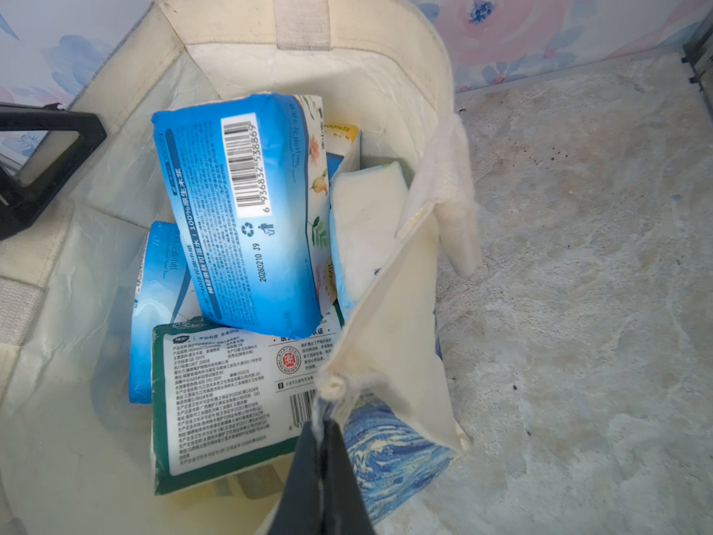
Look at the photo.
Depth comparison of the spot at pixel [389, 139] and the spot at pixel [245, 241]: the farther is the spot at pixel [389, 139].
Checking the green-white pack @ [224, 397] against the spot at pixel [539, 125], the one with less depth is the green-white pack @ [224, 397].
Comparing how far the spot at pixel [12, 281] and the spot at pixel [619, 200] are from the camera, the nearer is the spot at pixel [12, 281].
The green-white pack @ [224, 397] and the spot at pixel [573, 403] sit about 12.9in from each other.
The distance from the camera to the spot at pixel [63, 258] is 7.4in.
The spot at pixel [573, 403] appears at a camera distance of 12.4in.
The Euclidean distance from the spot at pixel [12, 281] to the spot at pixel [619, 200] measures 21.7in.
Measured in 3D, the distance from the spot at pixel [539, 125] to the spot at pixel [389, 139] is 12.1in.
